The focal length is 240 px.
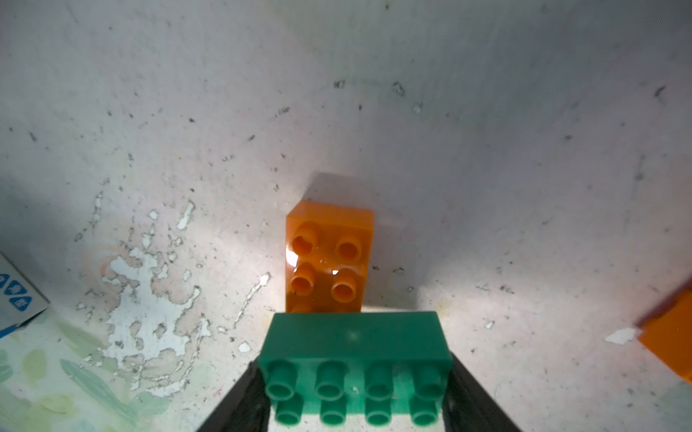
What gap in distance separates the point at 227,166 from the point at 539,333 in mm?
165

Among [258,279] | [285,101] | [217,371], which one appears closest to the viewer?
[285,101]

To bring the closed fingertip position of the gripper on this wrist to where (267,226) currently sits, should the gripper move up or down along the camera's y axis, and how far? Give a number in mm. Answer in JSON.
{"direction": "up", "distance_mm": 49}

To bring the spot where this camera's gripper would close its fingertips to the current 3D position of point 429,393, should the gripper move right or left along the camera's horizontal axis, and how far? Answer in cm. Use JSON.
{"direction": "right", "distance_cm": 2.4}

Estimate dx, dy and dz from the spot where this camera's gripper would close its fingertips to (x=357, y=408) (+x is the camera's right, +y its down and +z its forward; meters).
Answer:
(0.002, 0.009, -0.011)

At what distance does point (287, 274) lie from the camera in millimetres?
91

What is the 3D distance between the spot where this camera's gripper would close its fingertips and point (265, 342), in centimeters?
3.5

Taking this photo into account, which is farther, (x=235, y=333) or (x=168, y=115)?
(x=235, y=333)

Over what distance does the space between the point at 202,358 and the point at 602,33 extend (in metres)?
0.232

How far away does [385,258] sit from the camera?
0.114 metres

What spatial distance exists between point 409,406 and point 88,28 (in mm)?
175

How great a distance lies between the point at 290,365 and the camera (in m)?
0.076

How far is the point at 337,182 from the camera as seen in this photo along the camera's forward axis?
4.11 inches

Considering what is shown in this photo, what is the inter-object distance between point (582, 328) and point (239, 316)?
0.574 ft

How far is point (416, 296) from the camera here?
12.0 cm

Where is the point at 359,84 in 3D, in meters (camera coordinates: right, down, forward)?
(0.004, -0.048, 0.091)

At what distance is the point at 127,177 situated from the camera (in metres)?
0.114

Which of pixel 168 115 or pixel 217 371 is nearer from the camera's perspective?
pixel 168 115

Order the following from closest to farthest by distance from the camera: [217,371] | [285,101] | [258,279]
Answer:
[285,101] → [258,279] → [217,371]

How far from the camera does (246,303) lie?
0.133 m

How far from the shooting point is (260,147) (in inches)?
4.03

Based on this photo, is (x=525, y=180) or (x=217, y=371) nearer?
(x=525, y=180)

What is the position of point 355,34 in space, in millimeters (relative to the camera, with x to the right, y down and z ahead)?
(2, -62, 85)

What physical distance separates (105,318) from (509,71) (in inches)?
9.34

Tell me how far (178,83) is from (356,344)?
0.115 m

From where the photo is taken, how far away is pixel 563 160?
0.303ft

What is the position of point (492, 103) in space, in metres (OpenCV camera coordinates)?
(0.052, -0.040, 0.088)
